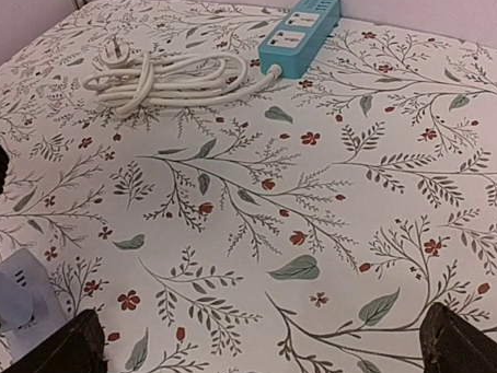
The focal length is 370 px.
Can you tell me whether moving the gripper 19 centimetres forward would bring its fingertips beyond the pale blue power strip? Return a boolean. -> False
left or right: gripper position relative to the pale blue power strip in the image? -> Left
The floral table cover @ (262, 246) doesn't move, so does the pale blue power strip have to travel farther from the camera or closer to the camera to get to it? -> Closer
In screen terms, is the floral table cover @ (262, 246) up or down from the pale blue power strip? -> Down
